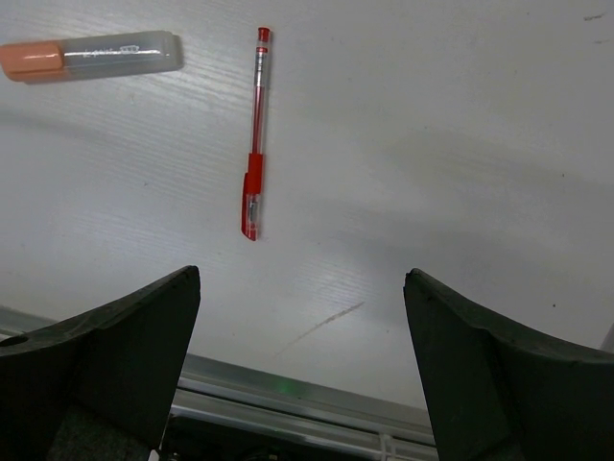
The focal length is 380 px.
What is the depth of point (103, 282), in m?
0.307
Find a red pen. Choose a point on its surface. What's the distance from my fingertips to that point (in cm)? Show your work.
Where the fingertips would meet: at (300, 276), depth ≈ 14.9 cm
Red pen: at (252, 182), depth ≈ 27.7 cm
Ahead = object depth − fingertip depth = 27.7 − 14.9 = 12.8 cm
Right of the fingertips ≈ -4.0 cm
Down from the fingertips ≈ -5.2 cm
Straight-line distance = √(ahead² + right² + down²) = √(12.8² + (-4.0)² + (-5.2)²) = 14.4 cm
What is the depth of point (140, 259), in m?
0.302
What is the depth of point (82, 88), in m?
0.267
